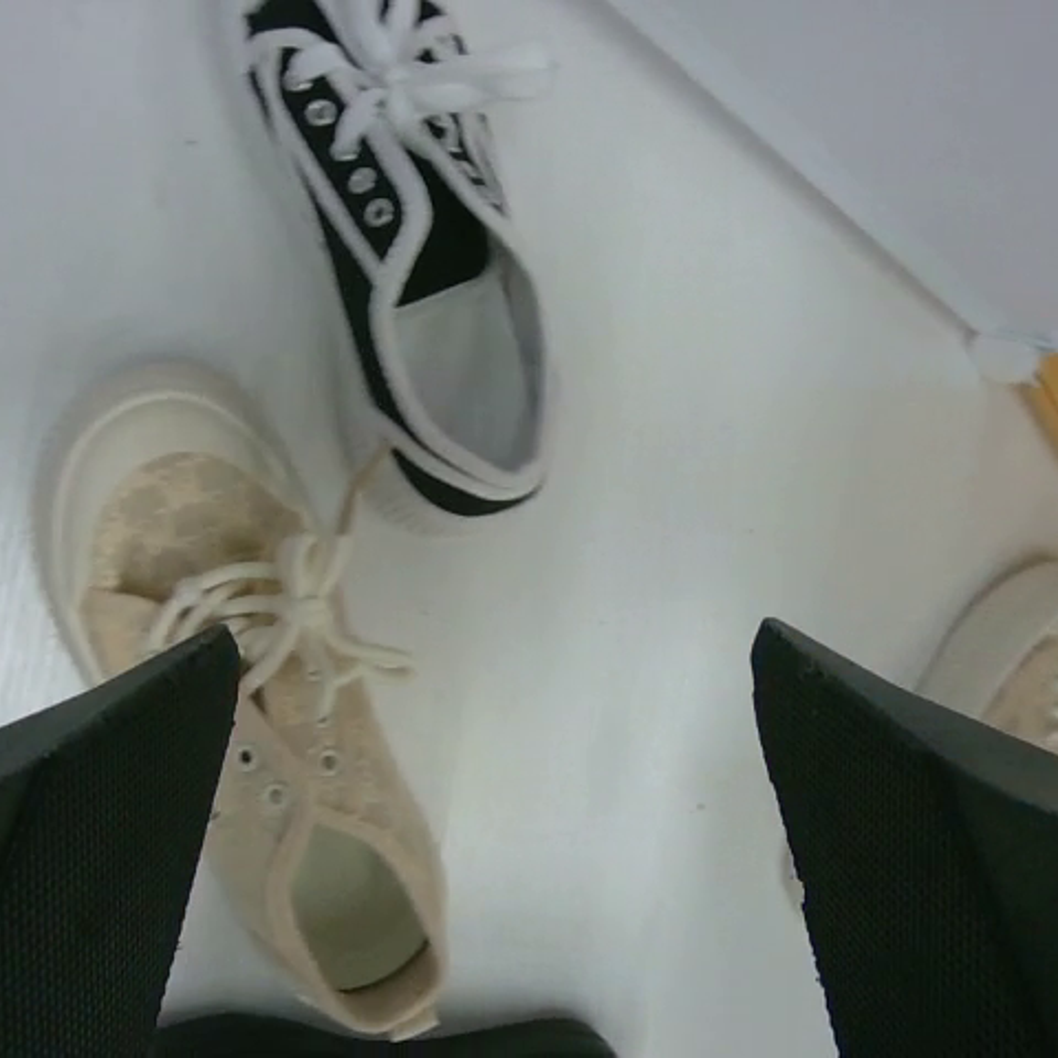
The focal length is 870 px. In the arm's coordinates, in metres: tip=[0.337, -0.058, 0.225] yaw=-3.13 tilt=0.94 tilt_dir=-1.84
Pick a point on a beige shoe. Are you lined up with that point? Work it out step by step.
Beige shoe: at (179, 530)
Going straight down, the gripper lands at: (336, 593)
Gap right in the picture ≈ -0.048 m
Gap up in the picture ≈ 0.022 m
Picture right, in the arm's axes = (cos(yaw), sin(yaw)) = (cos(-3.13), sin(-3.13)) = (-1.000, -0.012)
Picture up, in the arm's axes = (-sin(yaw), cos(yaw)) = (0.012, -1.000)
Move = gap right × picture right + gap up × picture up = -0.048 × (-1.000, -0.012) + 0.022 × (0.012, -1.000) = (0.048, -0.021) m
New position = tip + move = (0.337, -0.058) + (0.048, -0.021) = (0.385, -0.079) m
Distance to move = √(0.048² + (-0.021)²) = 0.052 m
Lined up (within 0.02 m)? 0.052 ≥ 0.02, so no
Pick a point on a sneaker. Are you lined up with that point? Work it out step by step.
Sneaker: at (1041, 660)
Going straight down, the gripper lands at: (336, 593)
Gap right in the picture ≈ 0.361 m
Gap up in the picture ≈ -0.043 m
Picture right, in the arm's axes = (cos(yaw), sin(yaw)) = (cos(-3.13), sin(-3.13)) = (-1.000, -0.012)
Picture up, in the arm's axes = (-sin(yaw), cos(yaw)) = (0.012, -1.000)
Move = gap right × picture right + gap up × picture up = 0.361 × (-1.000, -0.012) + (-0.043) × (0.012, -1.000) = (-0.362, 0.039) m
New position = tip + move = (0.337, -0.058) + (-0.362, 0.039) = (-0.025, -0.019) m
Distance to move = √((-0.362)² + 0.039²) = 0.364 m
Lined up (within 0.02 m)? 0.364 ≥ 0.02, so no
